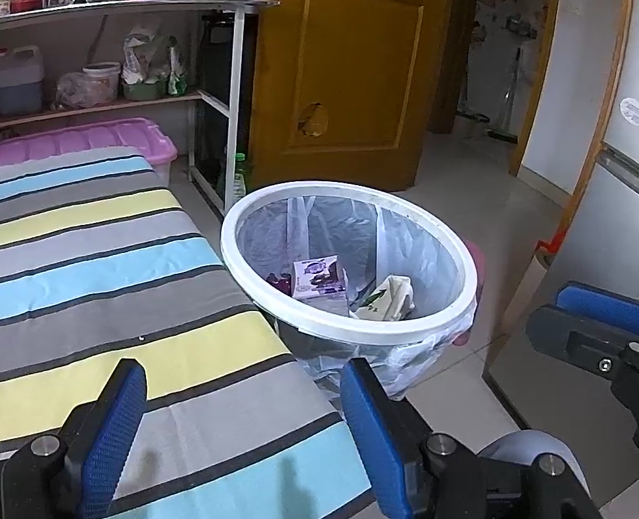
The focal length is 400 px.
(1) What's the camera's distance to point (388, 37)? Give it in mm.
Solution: 1314
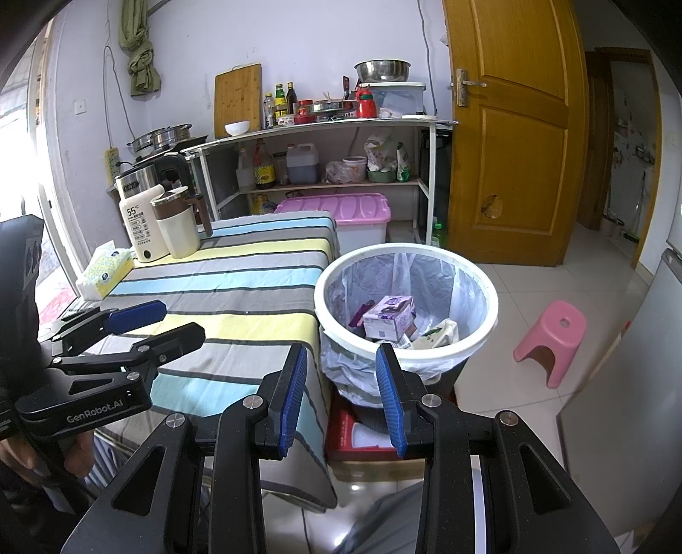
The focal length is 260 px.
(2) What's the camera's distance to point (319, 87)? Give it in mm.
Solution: 1128
